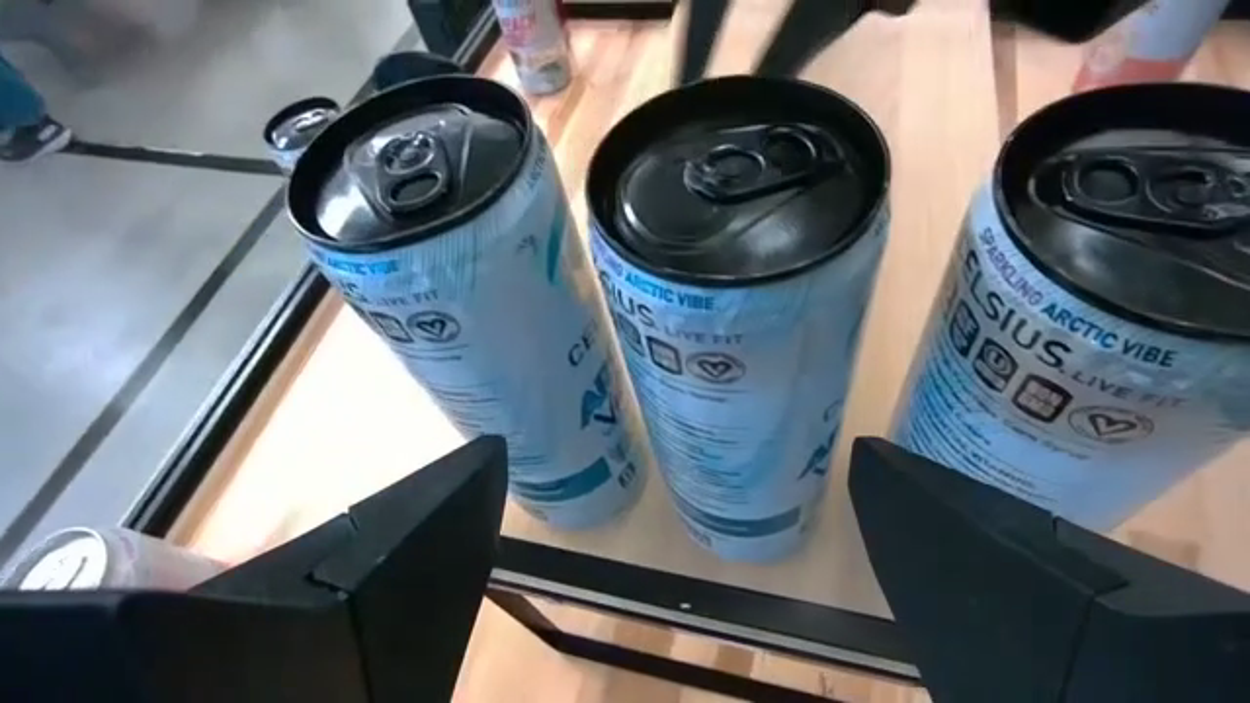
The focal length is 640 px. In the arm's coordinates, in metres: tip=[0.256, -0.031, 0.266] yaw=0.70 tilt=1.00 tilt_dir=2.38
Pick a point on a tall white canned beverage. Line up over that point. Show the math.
Tall white canned beverage: pixel (426, 206)
Spot straight below the gripper: (718, 618)
Offset right in the picture ≈ -0.047 m
Offset up in the picture ≈ 0.049 m
Picture right, in the arm's axes = (cos(yaw), sin(yaw)) = (cos(0.70), sin(0.70)) = (0.765, 0.644)
Picture up, in the arm's axes = (-sin(yaw), cos(yaw)) = (-0.644, 0.765)
Move = offset right * picture right + offset up * picture up = -0.047 * (0.765, 0.644) + 0.049 * (-0.644, 0.765) = (-0.068, 0.007) m
Target = tip + move = (0.256, -0.031) + (-0.068, 0.007) = (0.188, -0.024) m
Length of the move = sqrt((-0.068)^2 + 0.007^2) = 0.068 m
Lined up to begin with (within 0.02 m)? 0.068 >= 0.02, so no
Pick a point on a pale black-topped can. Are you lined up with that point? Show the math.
Pale black-topped can: pixel (297, 124)
Spot straight below the gripper: (718, 618)
Offset right in the picture ≈ -0.251 m
Offset up in the picture ≈ 0.323 m
Picture right, in the arm's axes = (cos(yaw), sin(yaw)) = (cos(0.70), sin(0.70)) = (0.765, 0.644)
Picture up, in the arm's axes = (-sin(yaw), cos(yaw)) = (-0.644, 0.765)
Move = offset right * picture right + offset up * picture up = -0.251 * (0.765, 0.644) + 0.323 * (-0.644, 0.765) = (-0.400, 0.085) m
Target = tip + move = (0.256, -0.031) + (-0.400, 0.085) = (-0.144, 0.054) m
Length of the move = sqrt((-0.400)^2 + 0.085^2) = 0.409 m
Lined up (within 0.02 m)? 0.409 >= 0.02, so no
